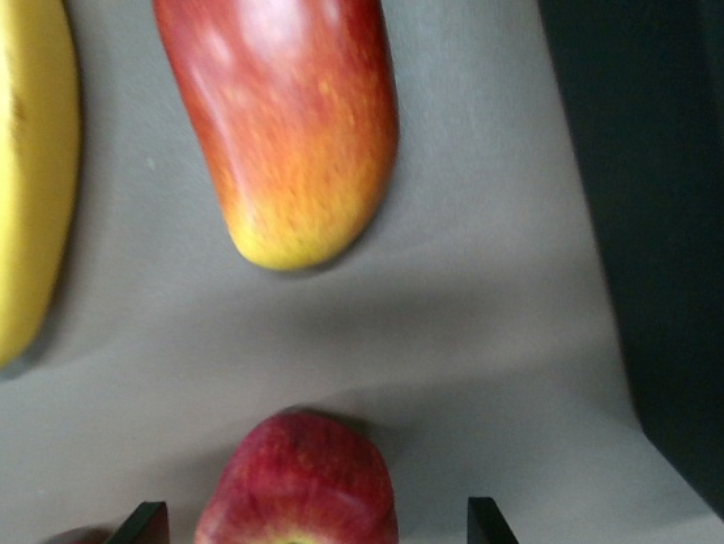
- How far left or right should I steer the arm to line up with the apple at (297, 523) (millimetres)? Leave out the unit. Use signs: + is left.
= 6
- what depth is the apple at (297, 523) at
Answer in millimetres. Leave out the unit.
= 152
